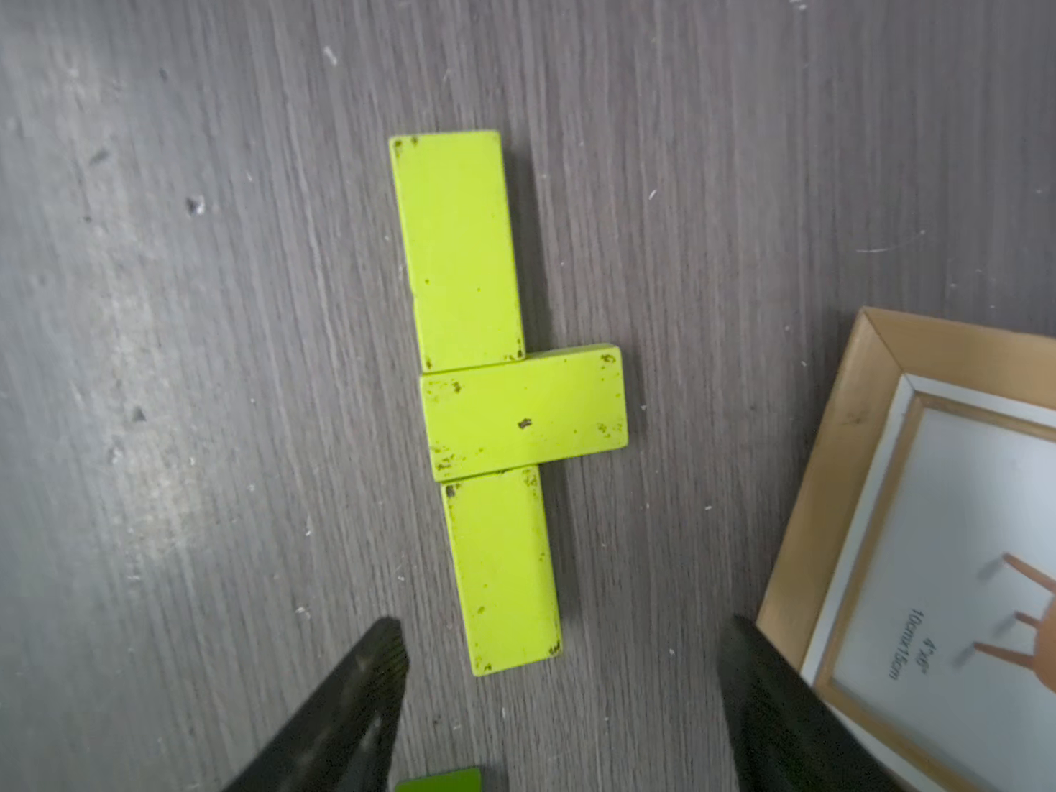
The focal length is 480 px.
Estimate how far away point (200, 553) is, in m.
0.143
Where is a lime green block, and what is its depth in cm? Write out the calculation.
Position in the image: (449, 167)
Opposite edges: (405, 255), (511, 242)
Span in the image = √((511 − 405)² + (255 − 242)²) = 107 px
Real span ≈ 2.9 cm
Depth = focal length × real span ÷ span in the image = 480 × 2.9 ÷ 107 = 13.0 cm
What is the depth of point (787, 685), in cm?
7.3
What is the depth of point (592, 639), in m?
0.169
